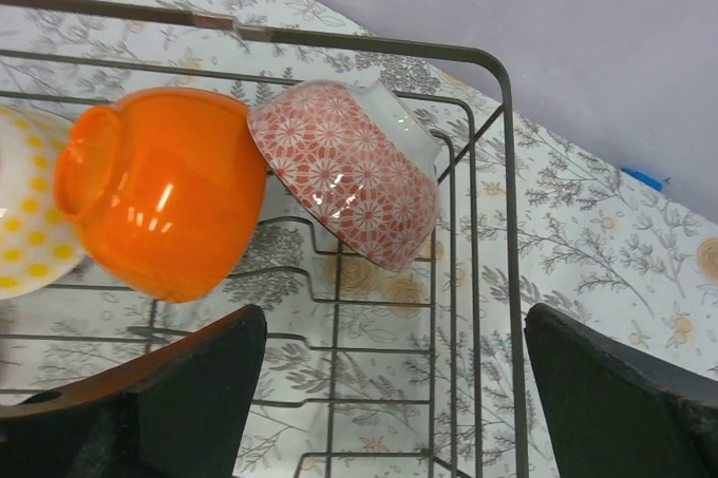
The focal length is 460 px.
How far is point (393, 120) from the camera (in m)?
0.210
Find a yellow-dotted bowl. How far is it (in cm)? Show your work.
Location: (12, 245)
Opposite edges: (14, 109), (14, 295)
Apparent size = 295 - 109 = 186 px
Real size ~ 10.3 cm
Distance from the camera = focal length * real size / apparent size = 460 * 10.3 / 186 = 25.5 cm
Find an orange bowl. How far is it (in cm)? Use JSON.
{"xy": [161, 164], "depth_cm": 19.6}
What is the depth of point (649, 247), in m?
0.355
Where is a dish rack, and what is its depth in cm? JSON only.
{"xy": [434, 456], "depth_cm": 29.3}
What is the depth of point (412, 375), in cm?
30.4
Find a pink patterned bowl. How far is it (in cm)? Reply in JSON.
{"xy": [344, 142], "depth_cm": 19.6}
